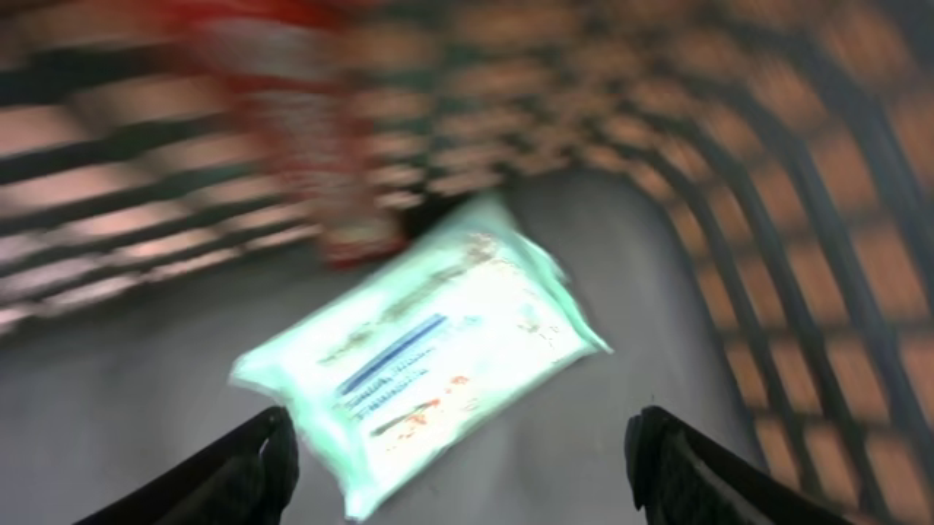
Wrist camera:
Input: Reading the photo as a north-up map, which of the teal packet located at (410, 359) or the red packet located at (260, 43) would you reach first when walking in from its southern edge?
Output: The teal packet
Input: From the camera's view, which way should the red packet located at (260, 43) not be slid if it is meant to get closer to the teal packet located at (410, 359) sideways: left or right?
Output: Left
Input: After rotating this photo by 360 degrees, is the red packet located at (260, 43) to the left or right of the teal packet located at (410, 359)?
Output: Left
